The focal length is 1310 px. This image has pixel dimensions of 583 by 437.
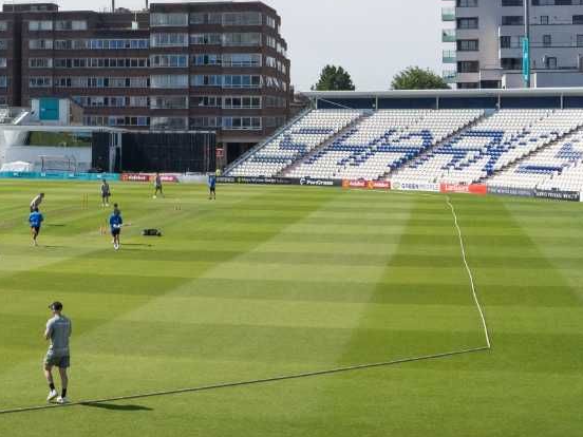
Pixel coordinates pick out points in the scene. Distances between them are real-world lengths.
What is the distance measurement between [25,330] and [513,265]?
23.3 m

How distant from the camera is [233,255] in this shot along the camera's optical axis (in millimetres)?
48363

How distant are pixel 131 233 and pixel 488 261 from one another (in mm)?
16042

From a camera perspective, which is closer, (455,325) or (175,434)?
(175,434)

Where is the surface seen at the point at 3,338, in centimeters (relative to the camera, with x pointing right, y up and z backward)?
(-612, -258, -2756)

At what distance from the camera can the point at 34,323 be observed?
29880mm

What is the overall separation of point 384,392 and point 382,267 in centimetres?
2217

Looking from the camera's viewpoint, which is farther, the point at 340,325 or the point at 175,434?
the point at 340,325

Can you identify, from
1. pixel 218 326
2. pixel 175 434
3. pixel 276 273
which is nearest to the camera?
pixel 175 434

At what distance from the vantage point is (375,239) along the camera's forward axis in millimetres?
58111

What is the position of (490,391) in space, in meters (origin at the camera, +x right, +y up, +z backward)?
(3.43, -3.08, -24.36)

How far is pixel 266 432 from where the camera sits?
20.2m

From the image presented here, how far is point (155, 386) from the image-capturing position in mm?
23370

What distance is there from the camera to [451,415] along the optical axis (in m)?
22.1

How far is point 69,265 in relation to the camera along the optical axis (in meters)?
43.1

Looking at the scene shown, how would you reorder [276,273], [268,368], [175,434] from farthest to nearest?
[276,273] → [268,368] → [175,434]

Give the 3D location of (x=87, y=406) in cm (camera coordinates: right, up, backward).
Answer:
(-333, -311, -2135)

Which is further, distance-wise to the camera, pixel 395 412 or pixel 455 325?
pixel 455 325

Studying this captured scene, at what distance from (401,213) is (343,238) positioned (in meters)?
19.0

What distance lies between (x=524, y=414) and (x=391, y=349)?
20.9 ft

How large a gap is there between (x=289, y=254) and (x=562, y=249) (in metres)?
11.8

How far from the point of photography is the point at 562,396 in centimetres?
2415

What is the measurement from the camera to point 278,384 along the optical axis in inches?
950
